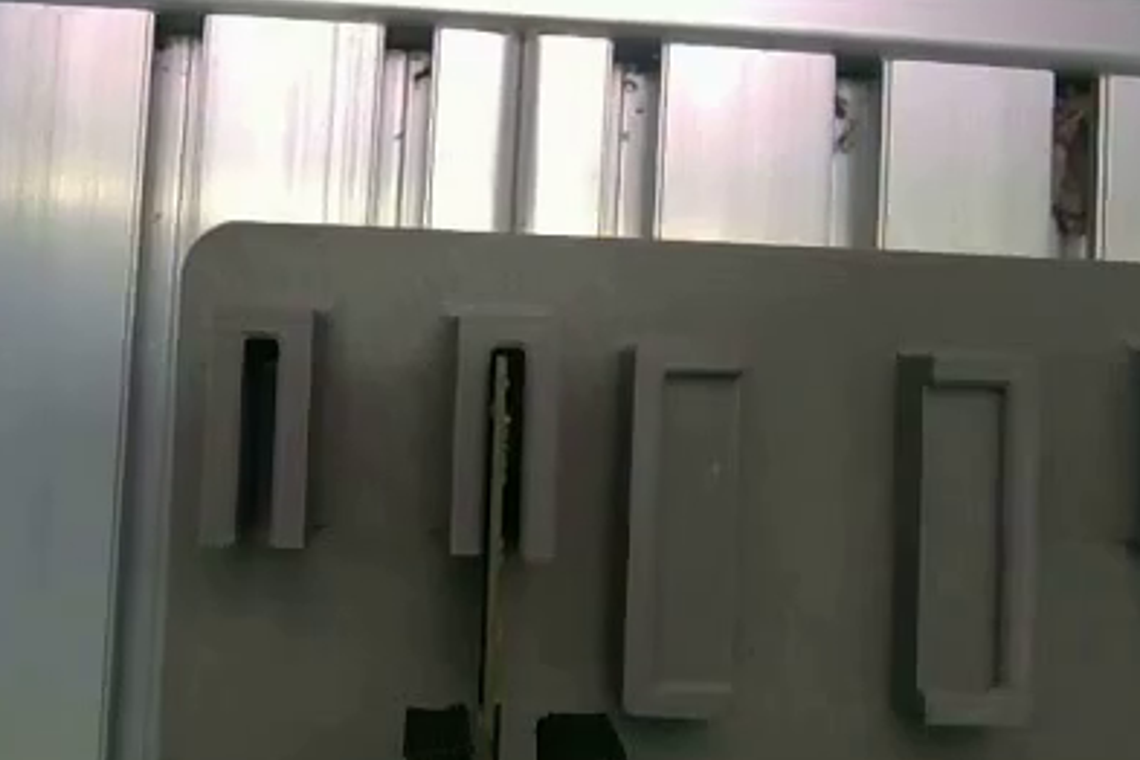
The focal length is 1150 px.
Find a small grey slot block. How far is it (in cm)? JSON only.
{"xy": [964, 407], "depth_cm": 18.4}
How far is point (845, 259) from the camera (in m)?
0.193
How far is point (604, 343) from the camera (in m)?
0.189
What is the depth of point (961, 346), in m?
0.192
